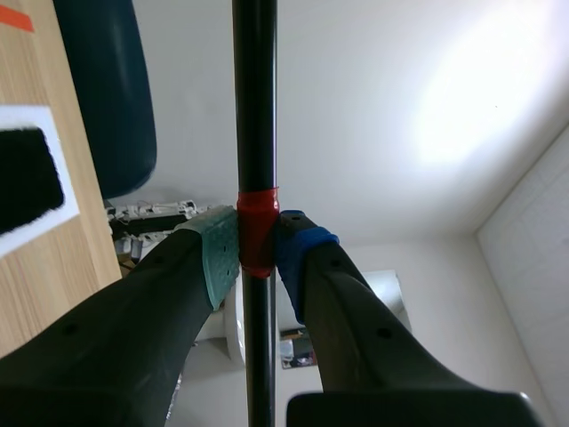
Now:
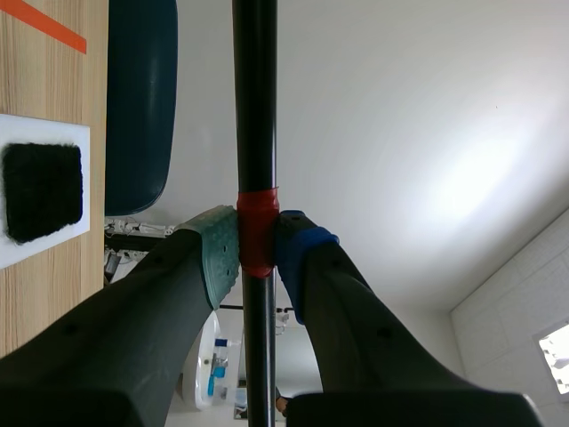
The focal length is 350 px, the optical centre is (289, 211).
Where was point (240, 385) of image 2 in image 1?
[281, 338]
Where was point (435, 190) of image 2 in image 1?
[440, 112]
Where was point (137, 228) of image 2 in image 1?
[150, 210]
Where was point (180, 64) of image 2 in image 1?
[149, 32]
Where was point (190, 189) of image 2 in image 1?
[192, 161]
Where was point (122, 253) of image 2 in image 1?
[142, 236]
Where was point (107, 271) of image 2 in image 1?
[132, 257]
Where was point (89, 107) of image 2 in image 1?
[53, 90]
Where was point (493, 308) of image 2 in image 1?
[519, 221]
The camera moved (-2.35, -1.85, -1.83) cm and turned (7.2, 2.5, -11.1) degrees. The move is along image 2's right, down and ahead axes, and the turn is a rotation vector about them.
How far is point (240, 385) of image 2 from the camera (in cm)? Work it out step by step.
Match in image 1: (281, 338)
Lens distortion: small
Without the rotation = (281, 338) rotated by (-7.2, -2.5, 11.1) degrees = (235, 385)
Disparity in x = 235 - 240 = -5 px, too small to triangulate
Depth ≈ 226.0 cm
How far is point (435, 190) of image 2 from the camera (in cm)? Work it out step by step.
Match in image 1: (440, 112)
Lens distortion: small
Without the rotation = (440, 112) rotated by (-7.2, -2.5, 11.1) degrees = (431, 187)
Disparity in x = 431 - 435 = -4 px, too small to triangulate
Depth ≈ 170.2 cm
